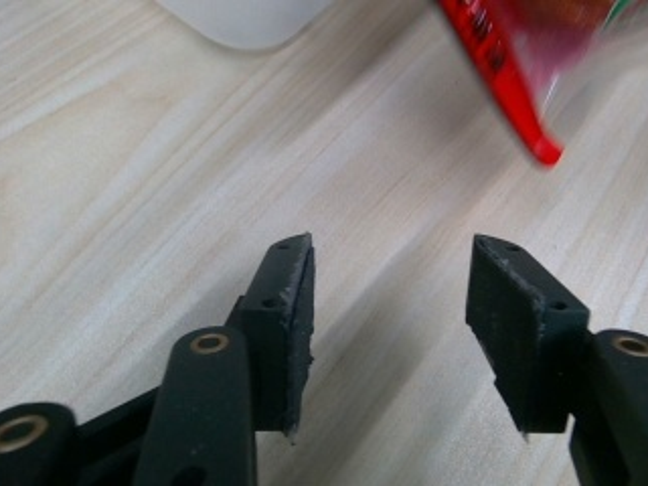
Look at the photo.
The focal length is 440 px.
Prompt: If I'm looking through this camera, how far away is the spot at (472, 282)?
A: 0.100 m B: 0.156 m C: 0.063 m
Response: A

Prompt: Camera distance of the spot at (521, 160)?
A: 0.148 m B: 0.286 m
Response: A

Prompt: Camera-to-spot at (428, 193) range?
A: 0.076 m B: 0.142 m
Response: B

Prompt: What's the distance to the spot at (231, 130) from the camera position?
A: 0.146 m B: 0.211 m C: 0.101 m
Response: A

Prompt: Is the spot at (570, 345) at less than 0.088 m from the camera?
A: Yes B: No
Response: A

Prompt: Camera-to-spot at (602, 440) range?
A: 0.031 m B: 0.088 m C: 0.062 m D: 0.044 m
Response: C

